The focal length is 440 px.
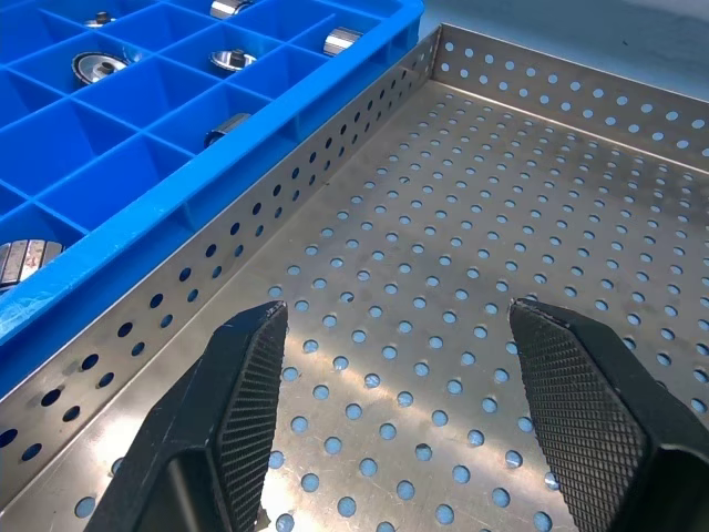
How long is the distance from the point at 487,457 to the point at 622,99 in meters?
0.258

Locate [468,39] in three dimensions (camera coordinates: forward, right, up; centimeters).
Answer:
(30.7, 8.6, 16.1)

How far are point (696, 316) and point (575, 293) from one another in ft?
0.199

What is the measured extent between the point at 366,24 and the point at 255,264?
0.184 metres

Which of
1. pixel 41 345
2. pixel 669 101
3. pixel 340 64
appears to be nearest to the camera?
pixel 41 345

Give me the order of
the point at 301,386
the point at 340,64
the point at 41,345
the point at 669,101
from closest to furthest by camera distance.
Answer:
the point at 41,345, the point at 301,386, the point at 340,64, the point at 669,101

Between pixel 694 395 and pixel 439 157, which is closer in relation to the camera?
pixel 694 395

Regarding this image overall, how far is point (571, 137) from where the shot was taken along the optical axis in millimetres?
310

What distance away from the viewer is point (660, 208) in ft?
0.880

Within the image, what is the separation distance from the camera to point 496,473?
167 mm

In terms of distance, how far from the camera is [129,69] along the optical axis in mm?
233

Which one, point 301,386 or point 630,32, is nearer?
point 301,386

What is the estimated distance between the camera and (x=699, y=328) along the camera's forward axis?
0.704 feet

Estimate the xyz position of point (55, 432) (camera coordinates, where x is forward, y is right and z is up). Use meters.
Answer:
(0.154, -0.103, -0.059)

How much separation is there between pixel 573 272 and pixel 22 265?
252 millimetres

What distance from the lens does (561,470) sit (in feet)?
0.260

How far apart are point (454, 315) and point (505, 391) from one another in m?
0.042

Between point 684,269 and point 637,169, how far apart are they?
0.087 meters

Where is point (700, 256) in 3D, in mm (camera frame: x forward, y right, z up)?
(245, 202, 6)

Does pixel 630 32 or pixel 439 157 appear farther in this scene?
pixel 630 32

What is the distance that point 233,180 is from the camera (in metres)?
0.187

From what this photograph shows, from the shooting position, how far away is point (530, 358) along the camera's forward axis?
0.312ft

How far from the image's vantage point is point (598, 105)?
0.979ft
